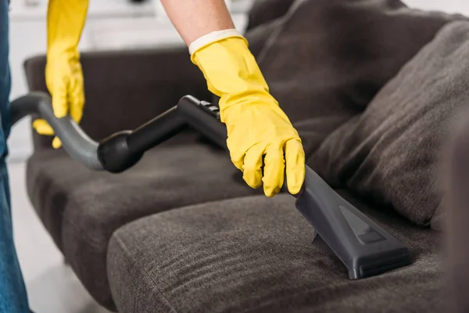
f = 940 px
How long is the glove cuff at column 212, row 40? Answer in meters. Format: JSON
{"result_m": 0.08}
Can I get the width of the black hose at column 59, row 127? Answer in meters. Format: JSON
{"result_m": 0.04}
